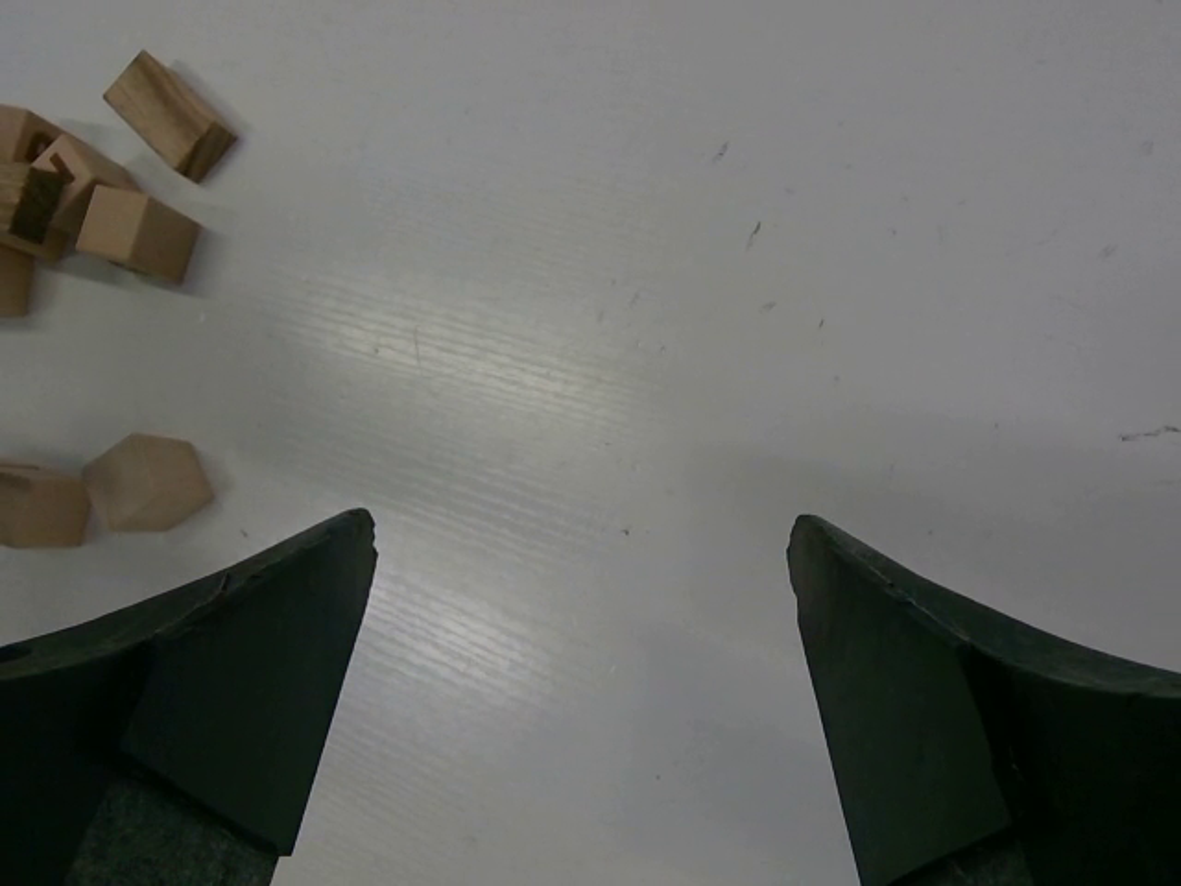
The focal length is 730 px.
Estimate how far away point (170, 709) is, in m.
0.082
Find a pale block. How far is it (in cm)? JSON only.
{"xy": [34, 506], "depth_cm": 29.6}
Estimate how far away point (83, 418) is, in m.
0.328
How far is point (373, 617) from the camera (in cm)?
28.6
